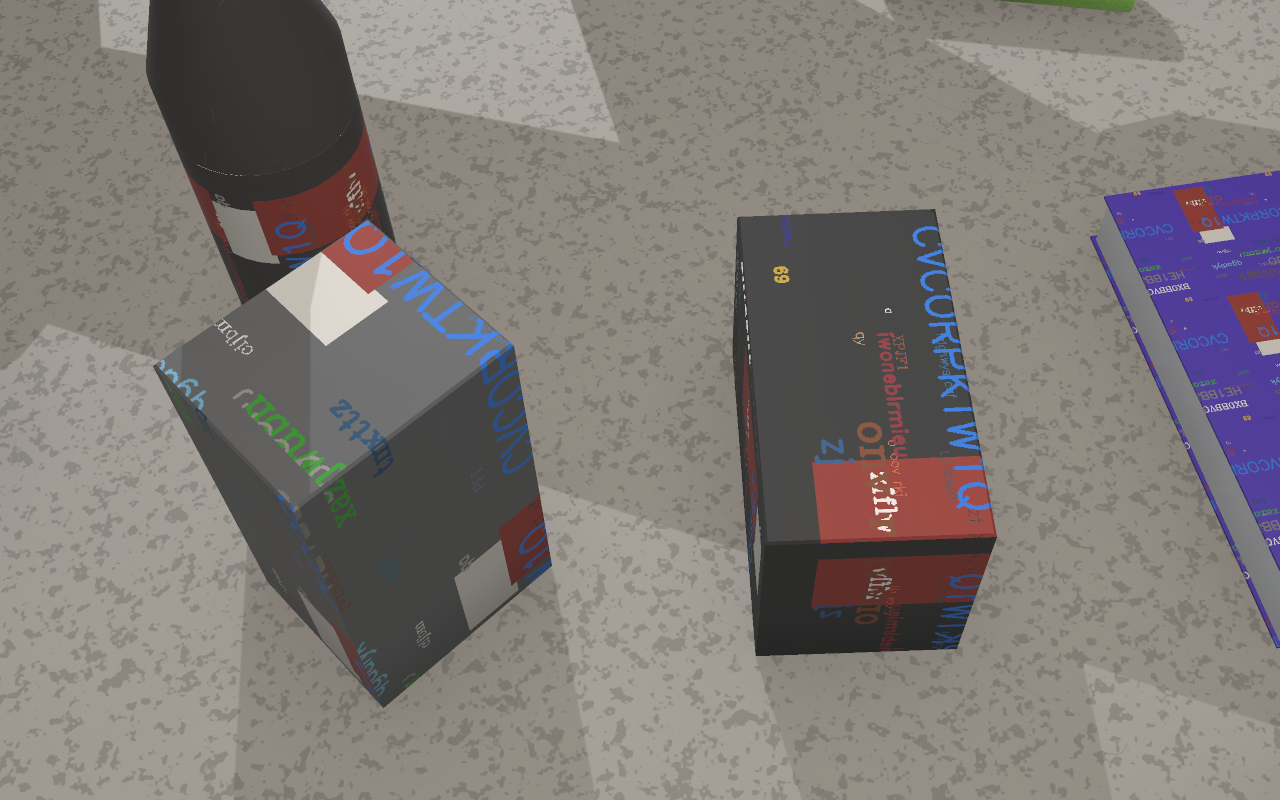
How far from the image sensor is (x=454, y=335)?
1.274ft

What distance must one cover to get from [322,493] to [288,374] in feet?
0.126

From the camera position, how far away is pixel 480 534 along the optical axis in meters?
0.439

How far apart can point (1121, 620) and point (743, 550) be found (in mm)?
127

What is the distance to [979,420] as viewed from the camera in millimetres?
520

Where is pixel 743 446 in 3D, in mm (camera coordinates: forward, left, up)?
(492, -36, -16)

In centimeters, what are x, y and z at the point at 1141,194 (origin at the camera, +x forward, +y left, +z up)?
(54.7, -19.2, 7.8)

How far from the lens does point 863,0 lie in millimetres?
650

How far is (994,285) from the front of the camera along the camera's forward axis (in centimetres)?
55.5

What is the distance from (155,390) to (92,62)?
0.191 meters

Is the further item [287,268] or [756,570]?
[287,268]

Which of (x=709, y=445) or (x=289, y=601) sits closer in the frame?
(x=289, y=601)

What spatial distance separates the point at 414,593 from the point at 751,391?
0.119m

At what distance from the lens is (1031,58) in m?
0.626

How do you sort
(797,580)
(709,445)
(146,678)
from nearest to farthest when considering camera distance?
(797,580) → (146,678) → (709,445)

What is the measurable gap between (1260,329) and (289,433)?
0.342 m

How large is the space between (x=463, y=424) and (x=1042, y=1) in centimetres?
37.9

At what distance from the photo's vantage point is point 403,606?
0.432 meters

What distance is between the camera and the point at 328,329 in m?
0.391

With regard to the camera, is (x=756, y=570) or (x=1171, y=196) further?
(x=1171, y=196)

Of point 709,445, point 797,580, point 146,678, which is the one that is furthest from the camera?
point 709,445

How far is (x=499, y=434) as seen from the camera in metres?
0.410

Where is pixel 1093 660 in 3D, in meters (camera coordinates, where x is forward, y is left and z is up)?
(0.466, -0.148, -0.085)
